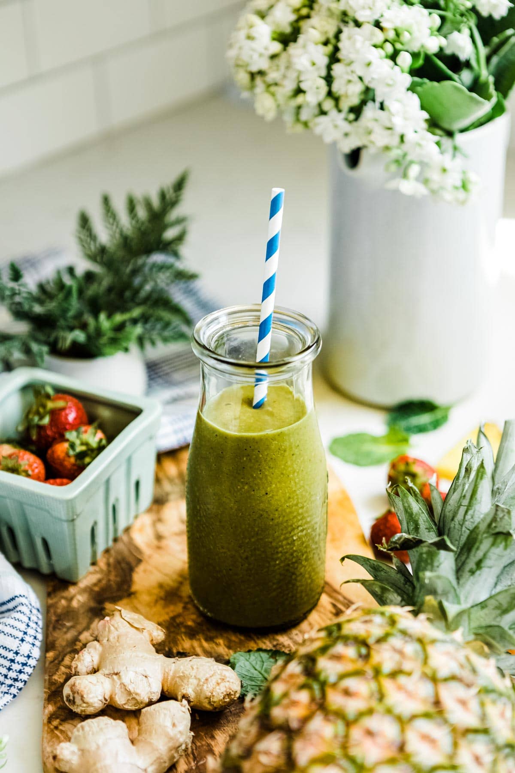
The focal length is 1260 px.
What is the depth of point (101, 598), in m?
0.614
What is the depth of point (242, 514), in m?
0.562
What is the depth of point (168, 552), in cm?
64.5
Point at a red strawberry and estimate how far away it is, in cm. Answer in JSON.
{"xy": [52, 417], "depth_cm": 64.1}
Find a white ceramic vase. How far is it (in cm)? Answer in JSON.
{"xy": [412, 280], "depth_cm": 70.5}
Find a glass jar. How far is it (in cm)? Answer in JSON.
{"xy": [255, 475], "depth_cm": 55.6}
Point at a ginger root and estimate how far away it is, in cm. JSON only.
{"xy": [142, 672], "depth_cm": 54.8}
